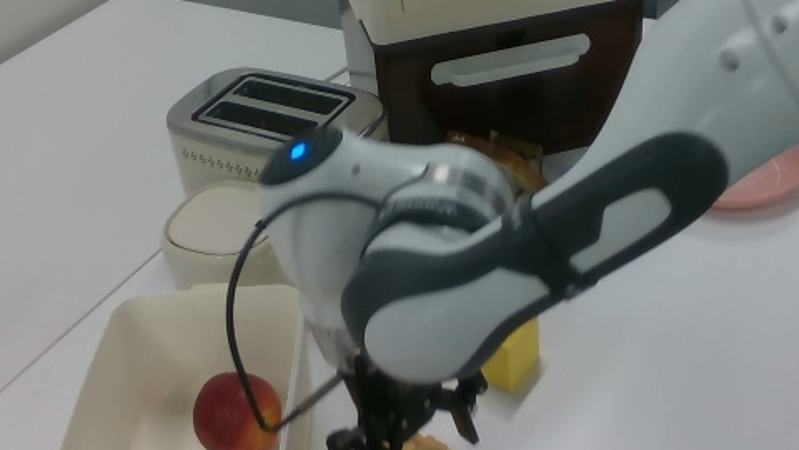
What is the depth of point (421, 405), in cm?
83.1
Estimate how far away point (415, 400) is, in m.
0.795
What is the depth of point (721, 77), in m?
0.561
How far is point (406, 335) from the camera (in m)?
0.611
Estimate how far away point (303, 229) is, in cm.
69.6
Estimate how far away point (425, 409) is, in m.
0.830
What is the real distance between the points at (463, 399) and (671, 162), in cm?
39.2
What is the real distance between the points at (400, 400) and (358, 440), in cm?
5.6
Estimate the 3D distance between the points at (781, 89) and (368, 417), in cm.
42.9
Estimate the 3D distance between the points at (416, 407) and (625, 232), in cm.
33.3
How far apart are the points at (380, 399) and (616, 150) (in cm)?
32.4
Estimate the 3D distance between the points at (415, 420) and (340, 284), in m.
0.185
